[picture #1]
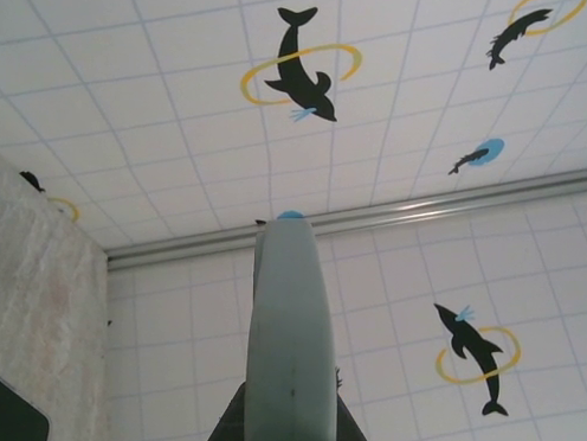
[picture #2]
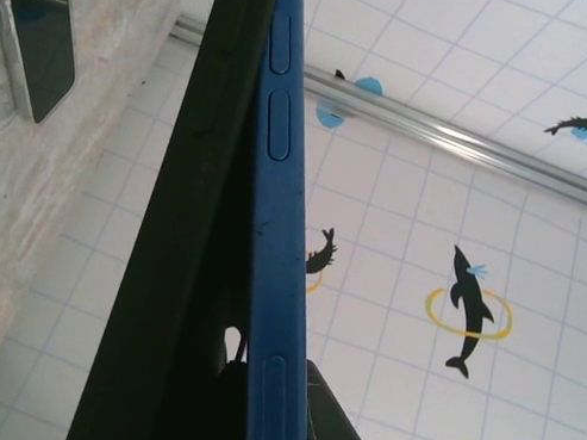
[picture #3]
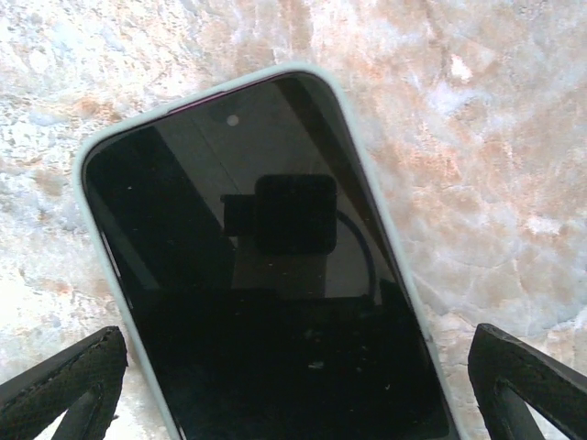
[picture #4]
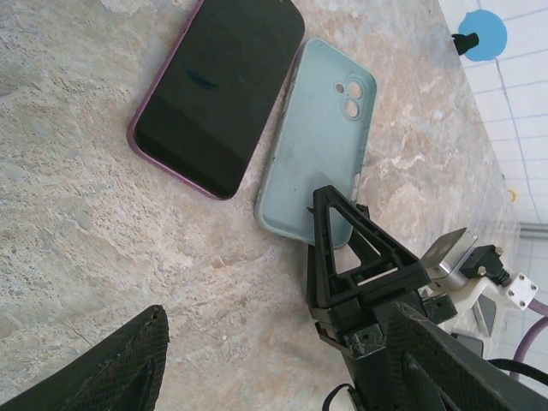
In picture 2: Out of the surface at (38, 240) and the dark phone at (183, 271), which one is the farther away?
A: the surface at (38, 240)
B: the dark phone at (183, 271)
A
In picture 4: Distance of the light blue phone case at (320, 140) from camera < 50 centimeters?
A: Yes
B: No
A
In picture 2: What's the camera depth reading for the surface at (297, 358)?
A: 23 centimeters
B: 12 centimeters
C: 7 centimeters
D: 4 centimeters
C
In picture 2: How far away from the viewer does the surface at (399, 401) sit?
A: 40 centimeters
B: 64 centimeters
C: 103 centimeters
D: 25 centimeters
B
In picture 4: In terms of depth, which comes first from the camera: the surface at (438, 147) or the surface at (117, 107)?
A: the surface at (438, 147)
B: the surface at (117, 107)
B
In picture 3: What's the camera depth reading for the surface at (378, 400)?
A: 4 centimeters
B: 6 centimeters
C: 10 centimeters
C
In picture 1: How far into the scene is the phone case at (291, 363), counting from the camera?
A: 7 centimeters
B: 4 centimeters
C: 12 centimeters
A
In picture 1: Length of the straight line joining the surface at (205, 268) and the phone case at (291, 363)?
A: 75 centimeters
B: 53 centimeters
A
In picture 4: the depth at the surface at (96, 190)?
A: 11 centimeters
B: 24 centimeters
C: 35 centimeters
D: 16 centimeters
D
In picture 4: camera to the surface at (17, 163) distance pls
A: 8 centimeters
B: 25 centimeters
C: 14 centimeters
C
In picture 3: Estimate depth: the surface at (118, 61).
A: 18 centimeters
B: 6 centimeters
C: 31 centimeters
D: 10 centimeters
D
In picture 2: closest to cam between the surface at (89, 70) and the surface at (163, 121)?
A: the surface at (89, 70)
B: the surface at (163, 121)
A
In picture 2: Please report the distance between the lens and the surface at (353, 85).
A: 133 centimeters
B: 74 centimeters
B
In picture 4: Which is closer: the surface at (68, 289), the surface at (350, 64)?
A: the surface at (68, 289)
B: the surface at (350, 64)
A
